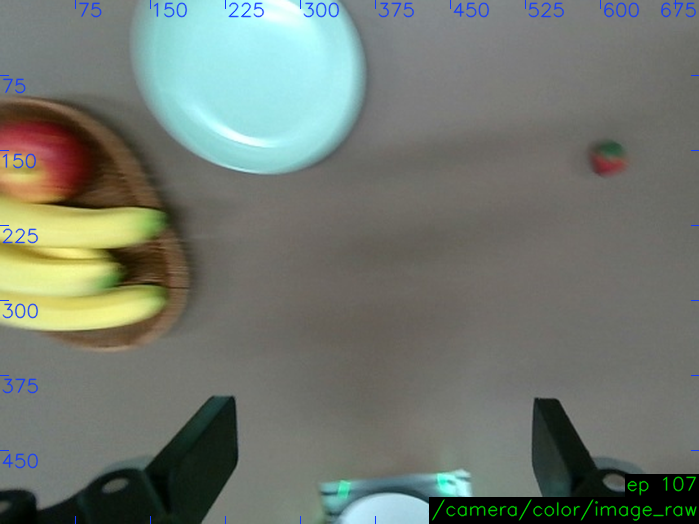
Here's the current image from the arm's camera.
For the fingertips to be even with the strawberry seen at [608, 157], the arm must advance 349 mm.
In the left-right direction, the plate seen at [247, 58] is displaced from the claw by 152 mm left.
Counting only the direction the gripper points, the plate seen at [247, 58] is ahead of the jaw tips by 328 mm.
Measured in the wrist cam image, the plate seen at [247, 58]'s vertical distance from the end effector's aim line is 187 mm up.
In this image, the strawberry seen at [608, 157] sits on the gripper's right.
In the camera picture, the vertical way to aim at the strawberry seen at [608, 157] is up.
